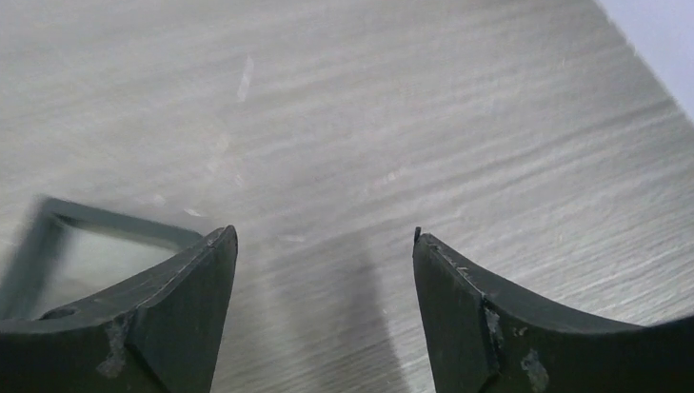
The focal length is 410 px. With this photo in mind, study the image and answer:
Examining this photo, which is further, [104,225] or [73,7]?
[73,7]

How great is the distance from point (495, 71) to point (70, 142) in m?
0.24

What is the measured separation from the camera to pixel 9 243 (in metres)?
0.18

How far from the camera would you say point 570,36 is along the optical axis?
0.27m

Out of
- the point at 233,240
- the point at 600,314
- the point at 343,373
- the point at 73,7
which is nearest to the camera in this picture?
the point at 233,240

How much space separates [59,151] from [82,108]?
2.7 cm

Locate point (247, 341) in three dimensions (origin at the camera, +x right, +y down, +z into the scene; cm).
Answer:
(-4.4, 6.3, 17.7)

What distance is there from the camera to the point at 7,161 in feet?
0.65

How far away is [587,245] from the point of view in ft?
0.69

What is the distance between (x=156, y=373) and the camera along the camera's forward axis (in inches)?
3.20

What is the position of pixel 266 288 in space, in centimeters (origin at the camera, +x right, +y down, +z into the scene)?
(-3.7, 4.2, 18.7)

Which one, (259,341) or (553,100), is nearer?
(259,341)

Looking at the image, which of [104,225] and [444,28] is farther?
[444,28]

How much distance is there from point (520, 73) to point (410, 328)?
0.17 meters

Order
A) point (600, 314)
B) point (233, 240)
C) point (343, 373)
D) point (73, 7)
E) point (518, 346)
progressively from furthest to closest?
1. point (73, 7)
2. point (600, 314)
3. point (343, 373)
4. point (233, 240)
5. point (518, 346)

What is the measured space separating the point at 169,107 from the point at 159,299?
0.537 feet

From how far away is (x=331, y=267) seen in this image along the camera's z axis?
0.19m

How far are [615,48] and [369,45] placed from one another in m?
0.16

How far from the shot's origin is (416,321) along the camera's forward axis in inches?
7.37

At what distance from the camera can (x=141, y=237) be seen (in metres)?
0.17

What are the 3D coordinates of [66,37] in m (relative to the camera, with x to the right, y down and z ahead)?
(-0.165, -0.093, 0.233)

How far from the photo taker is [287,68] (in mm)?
238

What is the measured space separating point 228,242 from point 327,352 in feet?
0.23
